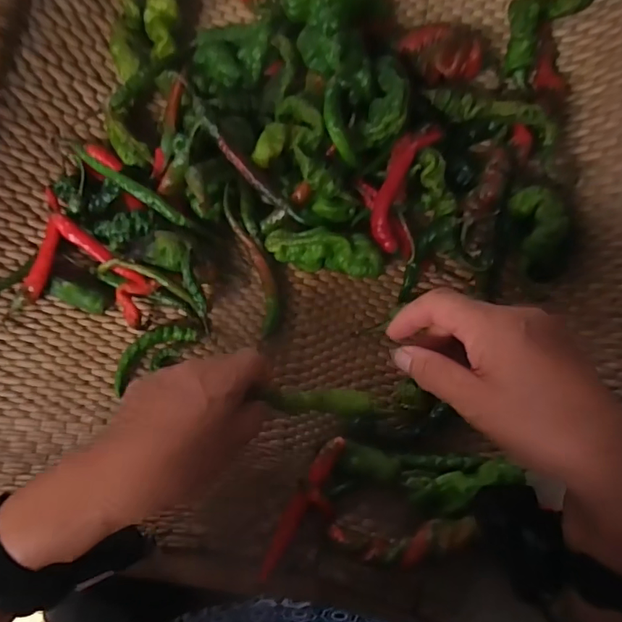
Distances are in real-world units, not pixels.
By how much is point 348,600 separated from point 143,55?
0.46m

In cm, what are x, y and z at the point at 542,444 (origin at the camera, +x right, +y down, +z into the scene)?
(10.9, 6.4, 22.7)

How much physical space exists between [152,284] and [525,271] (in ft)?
0.96

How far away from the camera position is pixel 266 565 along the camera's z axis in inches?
12.38

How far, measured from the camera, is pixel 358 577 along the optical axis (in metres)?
0.33

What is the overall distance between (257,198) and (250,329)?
11.0 centimetres

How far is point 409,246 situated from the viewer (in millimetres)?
406

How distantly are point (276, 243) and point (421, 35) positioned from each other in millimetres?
214

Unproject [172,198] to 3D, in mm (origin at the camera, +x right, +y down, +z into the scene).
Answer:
(-111, -86, 398)

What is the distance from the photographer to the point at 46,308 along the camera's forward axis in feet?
1.31

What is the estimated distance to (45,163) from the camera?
0.42 m

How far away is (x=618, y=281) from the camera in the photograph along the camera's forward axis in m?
0.39

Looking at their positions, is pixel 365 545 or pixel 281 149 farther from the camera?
pixel 281 149

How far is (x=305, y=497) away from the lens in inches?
13.01

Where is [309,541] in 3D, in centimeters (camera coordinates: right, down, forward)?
(-0.1, 16.4, 32.7)

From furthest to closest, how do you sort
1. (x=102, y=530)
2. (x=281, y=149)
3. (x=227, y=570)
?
1. (x=281, y=149)
2. (x=227, y=570)
3. (x=102, y=530)

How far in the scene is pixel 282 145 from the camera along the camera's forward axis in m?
0.40

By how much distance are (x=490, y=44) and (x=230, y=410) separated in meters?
0.41

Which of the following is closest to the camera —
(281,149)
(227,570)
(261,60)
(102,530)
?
(102,530)

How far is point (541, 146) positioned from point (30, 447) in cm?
45.3

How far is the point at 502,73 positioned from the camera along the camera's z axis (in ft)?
1.50

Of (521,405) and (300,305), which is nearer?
(521,405)
